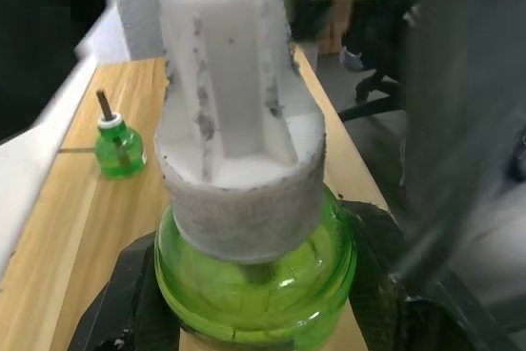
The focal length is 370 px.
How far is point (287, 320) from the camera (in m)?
0.07
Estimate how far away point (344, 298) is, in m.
0.07
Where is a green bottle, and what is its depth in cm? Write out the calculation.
Pixel: (271, 321)
Edges: (164, 297), (354, 271)
Size in the image = √((354 - 164)² + (297 - 271)²) = 192 px
True size ≈ 3.8 cm
Depth = focal length × true size / size in the image = 370 × 3.8 / 192 = 7.3 cm
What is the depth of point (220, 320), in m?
0.07
